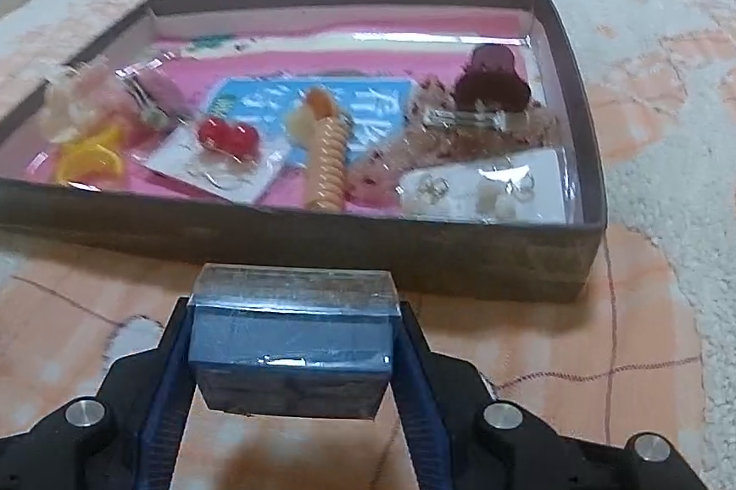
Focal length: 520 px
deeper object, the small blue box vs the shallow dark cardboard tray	shallow dark cardboard tray
